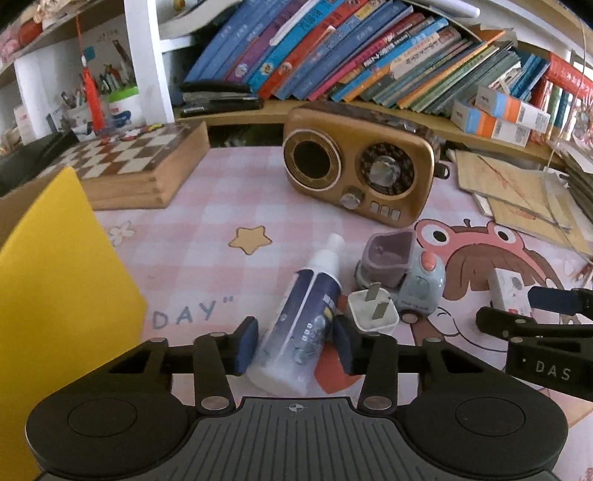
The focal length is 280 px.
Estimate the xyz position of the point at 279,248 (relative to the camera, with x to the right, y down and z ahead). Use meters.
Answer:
(-0.015, -0.005, 0.218)

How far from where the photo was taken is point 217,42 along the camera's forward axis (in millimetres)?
313

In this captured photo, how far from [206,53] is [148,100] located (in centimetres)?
11.9

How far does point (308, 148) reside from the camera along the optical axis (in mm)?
223

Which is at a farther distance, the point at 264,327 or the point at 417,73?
the point at 417,73

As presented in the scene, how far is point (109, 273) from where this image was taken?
133mm

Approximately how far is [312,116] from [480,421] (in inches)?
8.74

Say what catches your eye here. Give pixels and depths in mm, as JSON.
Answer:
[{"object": "spray bottle", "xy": [302, 322], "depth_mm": 135}]

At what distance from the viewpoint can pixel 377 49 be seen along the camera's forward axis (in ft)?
1.00

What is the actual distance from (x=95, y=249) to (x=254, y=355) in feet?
0.34

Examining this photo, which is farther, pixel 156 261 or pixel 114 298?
pixel 156 261

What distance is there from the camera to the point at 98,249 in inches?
4.83

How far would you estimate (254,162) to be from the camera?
31.6 cm

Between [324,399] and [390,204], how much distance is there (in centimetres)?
18.5

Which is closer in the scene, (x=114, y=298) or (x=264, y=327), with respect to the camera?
(x=114, y=298)

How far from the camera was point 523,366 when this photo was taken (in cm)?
9.0

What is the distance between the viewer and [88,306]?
4.30 inches

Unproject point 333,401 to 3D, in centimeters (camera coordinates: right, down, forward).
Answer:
(0.9, 3.6, 6.1)
